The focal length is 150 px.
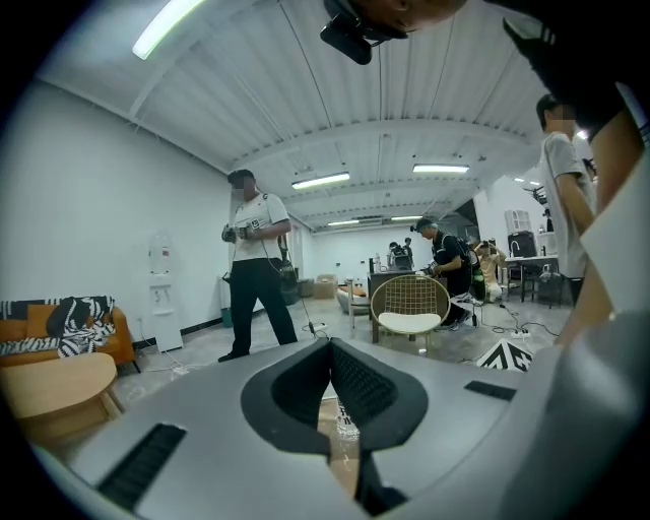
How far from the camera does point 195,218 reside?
1.95 metres

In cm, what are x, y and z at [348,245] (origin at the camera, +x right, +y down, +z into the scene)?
(71.9, -56.3, 525.3)

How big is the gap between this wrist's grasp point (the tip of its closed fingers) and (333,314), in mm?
2913

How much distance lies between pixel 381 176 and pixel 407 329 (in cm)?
362.1

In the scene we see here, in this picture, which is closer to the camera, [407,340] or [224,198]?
[407,340]

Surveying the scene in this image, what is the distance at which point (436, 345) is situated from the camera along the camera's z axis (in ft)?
4.20

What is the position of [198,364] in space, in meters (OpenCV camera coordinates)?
(-1.234, 0.981, 1.042)

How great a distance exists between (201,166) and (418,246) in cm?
624.0

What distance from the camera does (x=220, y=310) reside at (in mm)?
2285

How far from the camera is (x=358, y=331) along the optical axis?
1.96m

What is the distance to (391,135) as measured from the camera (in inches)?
79.71

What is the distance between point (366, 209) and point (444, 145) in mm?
3029

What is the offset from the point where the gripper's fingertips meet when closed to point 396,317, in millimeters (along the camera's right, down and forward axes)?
(497, 360, 935)

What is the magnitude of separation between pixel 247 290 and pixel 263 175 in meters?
2.91

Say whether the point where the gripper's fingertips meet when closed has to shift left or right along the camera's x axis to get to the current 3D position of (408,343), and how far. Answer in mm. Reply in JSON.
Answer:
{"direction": "right", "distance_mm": 869}

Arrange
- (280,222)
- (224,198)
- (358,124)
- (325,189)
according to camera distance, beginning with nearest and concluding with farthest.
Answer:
(280,222), (358,124), (224,198), (325,189)

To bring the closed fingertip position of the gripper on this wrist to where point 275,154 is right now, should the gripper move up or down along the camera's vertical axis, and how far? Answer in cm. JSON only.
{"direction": "up", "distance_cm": 181.1}

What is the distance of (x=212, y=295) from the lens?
2.18 metres

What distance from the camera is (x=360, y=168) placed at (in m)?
3.01

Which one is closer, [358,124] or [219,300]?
[358,124]

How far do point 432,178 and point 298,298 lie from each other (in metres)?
4.78

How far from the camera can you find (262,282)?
1148 mm

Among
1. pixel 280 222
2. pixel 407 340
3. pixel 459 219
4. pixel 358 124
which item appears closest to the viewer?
pixel 280 222

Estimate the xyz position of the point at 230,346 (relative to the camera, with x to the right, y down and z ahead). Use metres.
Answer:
(-1.140, 0.995, 1.478)

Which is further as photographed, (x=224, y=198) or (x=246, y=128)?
(x=224, y=198)

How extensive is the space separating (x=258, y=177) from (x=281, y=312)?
316.6cm

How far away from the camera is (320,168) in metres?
2.96
